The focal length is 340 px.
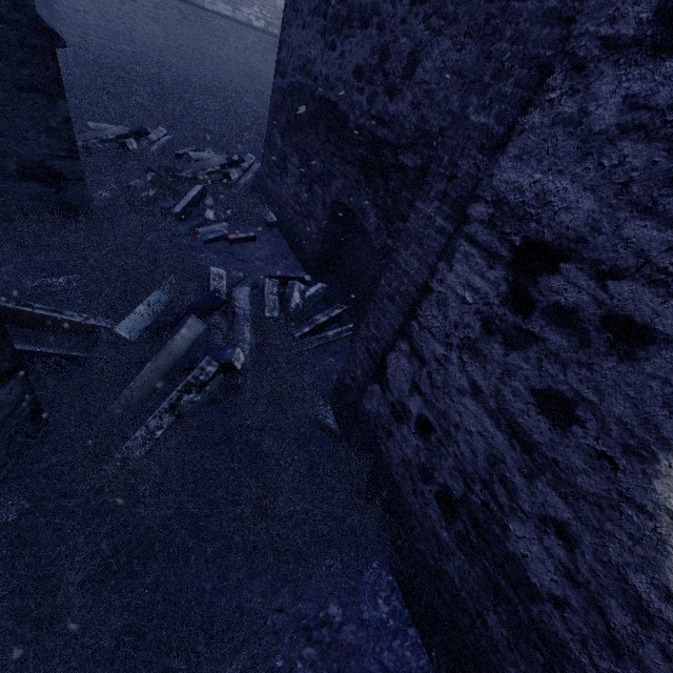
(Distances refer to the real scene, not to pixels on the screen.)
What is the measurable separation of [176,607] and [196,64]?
87.3 ft

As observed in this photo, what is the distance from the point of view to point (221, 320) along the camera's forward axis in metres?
3.72

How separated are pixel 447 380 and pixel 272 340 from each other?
87.5 inches

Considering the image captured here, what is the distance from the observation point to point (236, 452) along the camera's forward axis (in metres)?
2.88

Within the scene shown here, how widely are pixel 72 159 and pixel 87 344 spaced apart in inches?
98.3

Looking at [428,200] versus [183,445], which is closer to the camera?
[428,200]

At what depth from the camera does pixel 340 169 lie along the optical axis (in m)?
4.50

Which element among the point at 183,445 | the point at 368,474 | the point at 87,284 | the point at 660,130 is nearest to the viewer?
the point at 660,130

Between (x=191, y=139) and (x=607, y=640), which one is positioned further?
(x=191, y=139)

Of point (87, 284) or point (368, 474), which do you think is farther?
point (87, 284)

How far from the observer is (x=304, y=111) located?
5.27 meters

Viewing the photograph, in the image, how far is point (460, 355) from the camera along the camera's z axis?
6.46 ft

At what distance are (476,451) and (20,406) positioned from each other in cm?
280

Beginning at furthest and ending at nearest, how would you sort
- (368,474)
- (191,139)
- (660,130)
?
(191,139)
(368,474)
(660,130)

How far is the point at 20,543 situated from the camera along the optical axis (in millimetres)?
1942

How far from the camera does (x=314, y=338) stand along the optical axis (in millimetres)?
4289

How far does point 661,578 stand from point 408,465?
1379 mm

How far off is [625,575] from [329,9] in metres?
6.19

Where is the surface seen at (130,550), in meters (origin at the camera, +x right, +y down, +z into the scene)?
(-1.22, 1.27, 2.00)

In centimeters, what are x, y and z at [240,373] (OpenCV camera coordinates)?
(-96, 37, 337)

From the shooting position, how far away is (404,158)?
3410 mm

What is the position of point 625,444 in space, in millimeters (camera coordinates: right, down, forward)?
(1102, 412, 1285)

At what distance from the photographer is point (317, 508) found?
8.84 ft
